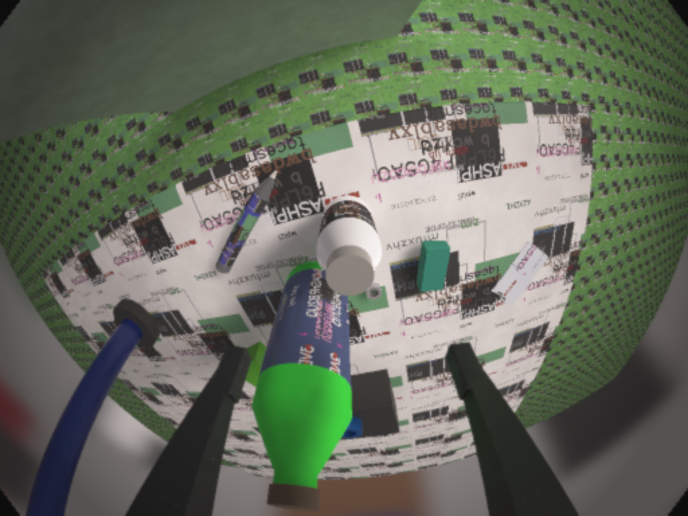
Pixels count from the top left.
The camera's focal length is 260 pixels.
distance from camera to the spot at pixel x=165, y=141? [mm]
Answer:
That's 932 millimeters.
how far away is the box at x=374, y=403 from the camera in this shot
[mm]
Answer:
I'd say 309 millimeters.
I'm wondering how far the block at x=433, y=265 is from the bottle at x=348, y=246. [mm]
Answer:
I'd say 124 millimeters.
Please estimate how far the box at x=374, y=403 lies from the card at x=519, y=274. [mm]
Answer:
About 256 millimeters.
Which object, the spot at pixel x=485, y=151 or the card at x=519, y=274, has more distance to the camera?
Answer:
The card at x=519, y=274.
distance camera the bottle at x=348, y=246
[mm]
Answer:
It's roughly 159 millimeters from the lens.
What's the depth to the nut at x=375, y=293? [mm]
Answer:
The nut at x=375, y=293 sits about 281 millimeters away.
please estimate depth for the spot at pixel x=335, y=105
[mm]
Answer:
It's roughly 906 millimeters from the lens.
